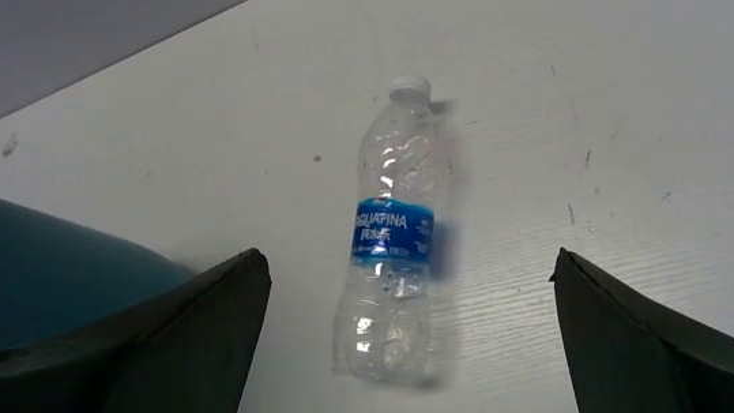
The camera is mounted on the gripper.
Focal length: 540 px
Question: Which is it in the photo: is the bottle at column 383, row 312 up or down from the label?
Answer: Down

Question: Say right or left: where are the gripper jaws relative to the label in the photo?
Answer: Right

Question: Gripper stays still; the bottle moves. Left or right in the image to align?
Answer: Right

